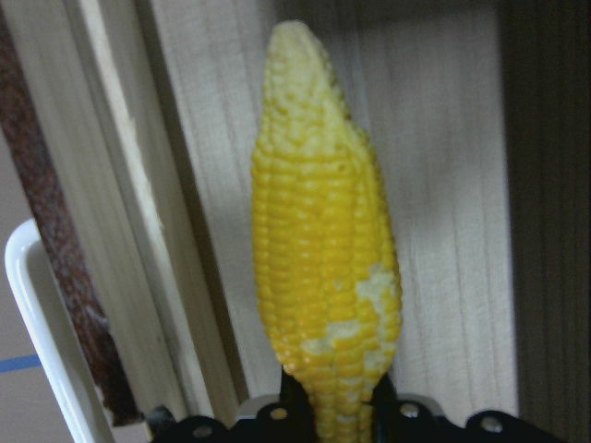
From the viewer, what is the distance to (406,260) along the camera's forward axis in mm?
184

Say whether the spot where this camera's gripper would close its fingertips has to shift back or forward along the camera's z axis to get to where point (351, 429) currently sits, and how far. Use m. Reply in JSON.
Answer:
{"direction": "back", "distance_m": 0.032}

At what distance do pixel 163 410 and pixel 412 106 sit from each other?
139mm

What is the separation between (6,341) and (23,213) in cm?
10.1

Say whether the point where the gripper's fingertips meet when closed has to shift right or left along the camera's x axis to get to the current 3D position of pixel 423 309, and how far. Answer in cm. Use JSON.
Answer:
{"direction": "right", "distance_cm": 4.3}

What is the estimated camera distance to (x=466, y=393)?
0.673 ft

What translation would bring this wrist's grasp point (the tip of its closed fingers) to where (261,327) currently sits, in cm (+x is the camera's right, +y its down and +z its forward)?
(-2.9, -1.1, 3.1)

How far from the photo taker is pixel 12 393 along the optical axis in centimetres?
32.4

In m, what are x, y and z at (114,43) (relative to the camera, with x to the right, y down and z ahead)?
(-0.053, -0.052, 0.123)

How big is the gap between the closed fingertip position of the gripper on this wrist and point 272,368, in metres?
0.046

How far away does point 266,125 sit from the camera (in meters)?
0.117

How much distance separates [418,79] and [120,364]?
0.141m

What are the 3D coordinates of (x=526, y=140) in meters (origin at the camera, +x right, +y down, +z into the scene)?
(0.093, -0.033, 0.173)

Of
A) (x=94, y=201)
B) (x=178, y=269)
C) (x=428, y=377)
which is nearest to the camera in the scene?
(x=94, y=201)

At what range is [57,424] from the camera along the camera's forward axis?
33.4cm

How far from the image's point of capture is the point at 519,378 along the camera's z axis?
20.4 centimetres

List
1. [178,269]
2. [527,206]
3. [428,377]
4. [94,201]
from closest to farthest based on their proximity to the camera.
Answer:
[94,201] → [178,269] → [527,206] → [428,377]

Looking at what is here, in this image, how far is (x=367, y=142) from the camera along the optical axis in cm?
11.9

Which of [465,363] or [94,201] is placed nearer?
[94,201]

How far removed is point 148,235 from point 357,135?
0.072 metres

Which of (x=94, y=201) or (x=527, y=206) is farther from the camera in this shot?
(x=527, y=206)

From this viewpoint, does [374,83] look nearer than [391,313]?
No

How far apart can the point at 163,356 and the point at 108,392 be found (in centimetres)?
2.7

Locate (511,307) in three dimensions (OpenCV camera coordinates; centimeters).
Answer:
(9.6, 3.8, 19.3)

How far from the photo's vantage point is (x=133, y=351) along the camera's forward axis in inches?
4.65

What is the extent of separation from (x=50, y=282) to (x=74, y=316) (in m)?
0.044

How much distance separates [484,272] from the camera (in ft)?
0.615
